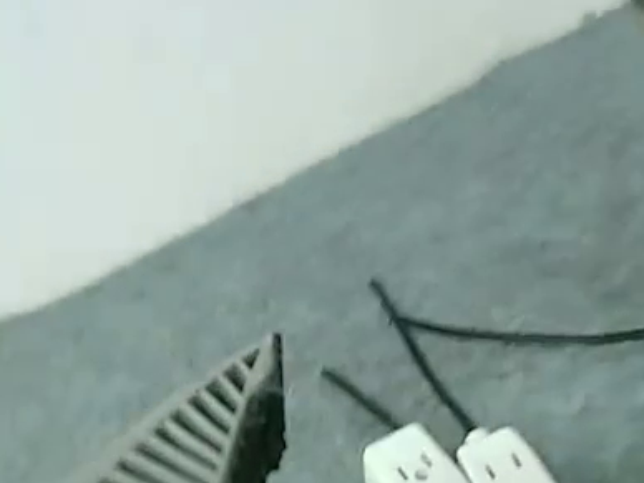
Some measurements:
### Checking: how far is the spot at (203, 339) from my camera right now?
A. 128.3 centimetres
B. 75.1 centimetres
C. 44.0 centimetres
C

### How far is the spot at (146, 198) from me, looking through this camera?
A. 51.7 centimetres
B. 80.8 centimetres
A

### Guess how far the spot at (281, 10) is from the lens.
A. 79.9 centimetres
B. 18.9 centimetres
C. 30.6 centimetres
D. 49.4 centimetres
D

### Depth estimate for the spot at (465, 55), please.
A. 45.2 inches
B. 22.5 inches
B

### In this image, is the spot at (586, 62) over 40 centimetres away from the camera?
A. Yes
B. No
A

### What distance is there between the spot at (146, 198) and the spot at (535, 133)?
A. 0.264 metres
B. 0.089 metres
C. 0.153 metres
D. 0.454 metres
A

